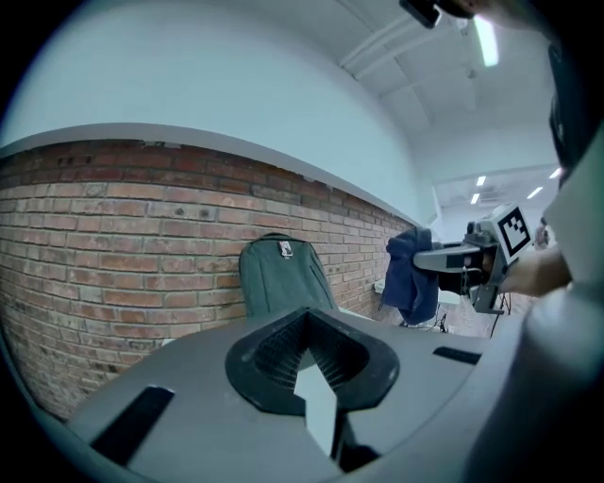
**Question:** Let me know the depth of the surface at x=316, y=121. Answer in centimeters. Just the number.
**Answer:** 55

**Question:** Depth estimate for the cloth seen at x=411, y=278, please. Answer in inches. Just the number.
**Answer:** 8

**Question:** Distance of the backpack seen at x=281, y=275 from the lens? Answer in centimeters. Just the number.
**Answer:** 42

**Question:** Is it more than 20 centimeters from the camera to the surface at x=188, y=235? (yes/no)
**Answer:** Yes

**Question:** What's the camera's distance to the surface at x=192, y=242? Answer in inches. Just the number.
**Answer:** 16

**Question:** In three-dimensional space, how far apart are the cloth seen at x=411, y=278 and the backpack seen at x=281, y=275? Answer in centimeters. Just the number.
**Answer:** 33

